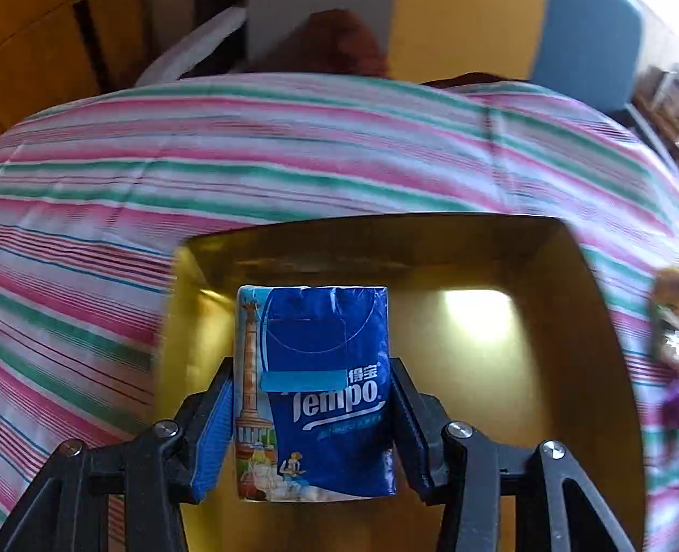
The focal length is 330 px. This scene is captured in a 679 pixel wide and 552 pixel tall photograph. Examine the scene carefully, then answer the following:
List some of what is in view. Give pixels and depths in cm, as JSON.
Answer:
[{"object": "tissue pack", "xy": [319, 386], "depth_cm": 9.8}, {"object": "striped tabletop", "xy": [102, 234], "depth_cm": 23.6}]

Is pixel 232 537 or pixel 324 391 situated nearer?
pixel 324 391

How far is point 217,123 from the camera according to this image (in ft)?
1.029

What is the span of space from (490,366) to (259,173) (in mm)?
240

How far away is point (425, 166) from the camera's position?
29.5 cm

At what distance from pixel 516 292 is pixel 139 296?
0.933 ft

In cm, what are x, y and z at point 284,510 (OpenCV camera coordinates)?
(-2.8, 13.2, 15.2)

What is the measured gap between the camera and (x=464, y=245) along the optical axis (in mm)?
223

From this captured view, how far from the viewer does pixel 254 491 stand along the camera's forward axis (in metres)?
0.087

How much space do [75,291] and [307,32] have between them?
778 mm

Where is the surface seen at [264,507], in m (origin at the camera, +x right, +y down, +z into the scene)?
(-0.039, 0.131, 0.151)

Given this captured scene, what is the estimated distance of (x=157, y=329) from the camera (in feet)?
0.660

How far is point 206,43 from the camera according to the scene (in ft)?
1.712

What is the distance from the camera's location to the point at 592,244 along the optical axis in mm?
274

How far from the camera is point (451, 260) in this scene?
236mm

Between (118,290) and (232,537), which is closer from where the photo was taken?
(232,537)

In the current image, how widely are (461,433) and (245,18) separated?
3.140 feet
